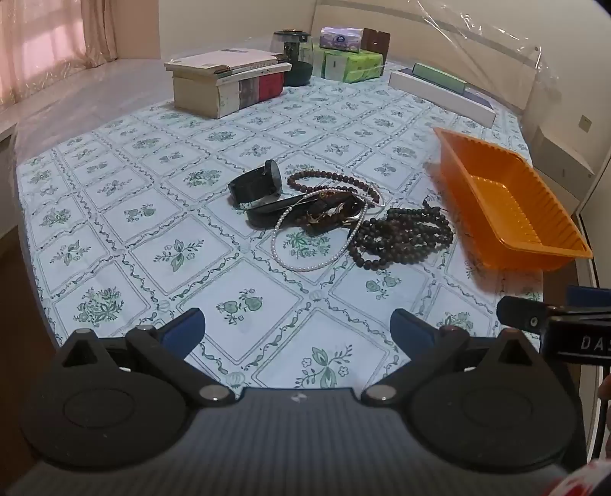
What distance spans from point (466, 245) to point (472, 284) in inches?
2.36

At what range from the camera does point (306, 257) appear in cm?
27.2

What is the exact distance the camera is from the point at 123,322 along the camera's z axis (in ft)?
0.641

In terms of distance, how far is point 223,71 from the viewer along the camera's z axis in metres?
0.439

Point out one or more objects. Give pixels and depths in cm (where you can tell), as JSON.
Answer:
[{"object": "white pearl necklace", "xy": [305, 263]}, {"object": "empty orange tray", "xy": [508, 213], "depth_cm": 36.5}, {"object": "dark jar", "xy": [293, 57]}, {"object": "brown bead bracelet", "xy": [325, 179]}, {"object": "black watch", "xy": [259, 182], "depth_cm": 30.3}, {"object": "back stand stacked books", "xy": [229, 84], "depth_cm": 48.1}]

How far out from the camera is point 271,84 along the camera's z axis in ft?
1.899

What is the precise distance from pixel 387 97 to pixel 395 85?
13.5 cm

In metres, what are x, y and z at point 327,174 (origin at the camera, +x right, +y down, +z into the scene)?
(0.040, -0.090, 0.373)

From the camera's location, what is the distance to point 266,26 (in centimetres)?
137.4

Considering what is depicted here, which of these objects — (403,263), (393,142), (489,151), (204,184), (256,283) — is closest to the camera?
(256,283)

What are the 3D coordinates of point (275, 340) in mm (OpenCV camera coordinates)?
(-18, 75, 208)

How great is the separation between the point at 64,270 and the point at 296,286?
9.42 inches

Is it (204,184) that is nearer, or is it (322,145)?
(204,184)

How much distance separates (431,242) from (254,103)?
475 millimetres

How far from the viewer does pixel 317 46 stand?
77.7 cm

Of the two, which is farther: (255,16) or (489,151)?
(255,16)

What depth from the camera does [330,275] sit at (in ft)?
0.847

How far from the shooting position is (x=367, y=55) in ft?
2.499
